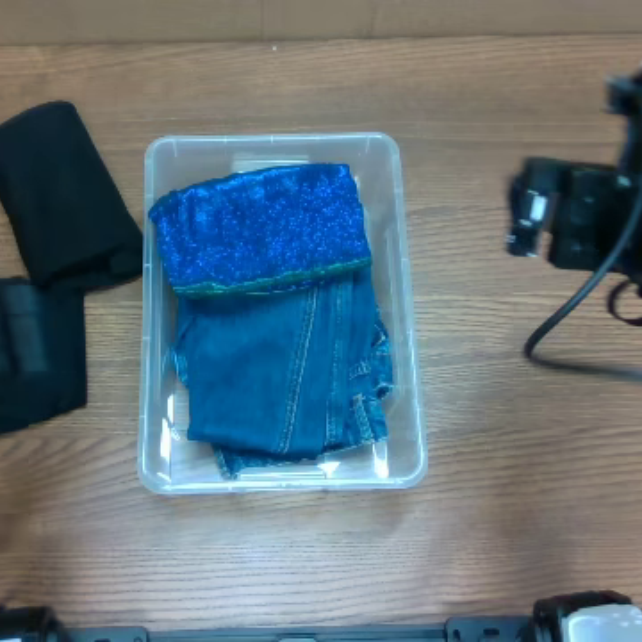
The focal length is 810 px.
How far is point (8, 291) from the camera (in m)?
0.589
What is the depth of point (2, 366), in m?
0.580
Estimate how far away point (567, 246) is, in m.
0.536
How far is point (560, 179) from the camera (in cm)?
53.0
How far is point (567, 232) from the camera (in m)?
0.532
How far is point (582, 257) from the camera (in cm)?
53.9
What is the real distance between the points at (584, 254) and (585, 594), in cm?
34.2
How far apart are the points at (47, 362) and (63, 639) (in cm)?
26.8
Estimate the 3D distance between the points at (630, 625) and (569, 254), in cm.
30.0
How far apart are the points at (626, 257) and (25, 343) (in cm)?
41.0
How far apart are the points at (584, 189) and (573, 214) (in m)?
0.017
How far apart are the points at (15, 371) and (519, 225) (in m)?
0.366
